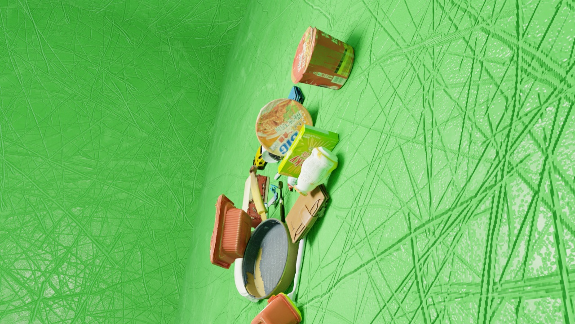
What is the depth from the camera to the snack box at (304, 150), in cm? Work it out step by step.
Edges: (323, 129), (293, 177)
Real size parallel to the image plane ≈ 13.0 cm
Apparent size = sqrt((323 - 293)^2 + (177 - 129)^2) = 57 px
Focal length ≈ 410 px
Distance = focal length * real size / apparent size = 410 * 13.0 / 57 = 93.5 cm
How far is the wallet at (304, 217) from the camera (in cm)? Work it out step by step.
Edges: (325, 188), (289, 233)
Real size parallel to the image plane ≈ 12.9 cm
Apparent size = sqrt((325 - 289)^2 + (233 - 188)^2) = 58 px
Distance = focal length * real size / apparent size = 410 * 12.9 / 58 = 91.2 cm
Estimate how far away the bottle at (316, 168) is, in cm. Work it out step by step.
Edges: (330, 150), (299, 193)
Real size parallel to the image plane ≈ 11.2 cm
Apparent size = sqrt((330 - 299)^2 + (193 - 150)^2) = 53 px
Distance = focal length * real size / apparent size = 410 * 11.2 / 53 = 86.6 cm
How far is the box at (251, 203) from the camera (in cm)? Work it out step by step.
Edges: (259, 174), (252, 227)
Real size parallel to the image plane ≈ 17.5 cm
Apparent size = sqrt((259 - 252)^2 + (227 - 174)^2) = 53 px
Distance = focal length * real size / apparent size = 410 * 17.5 / 53 = 135.4 cm
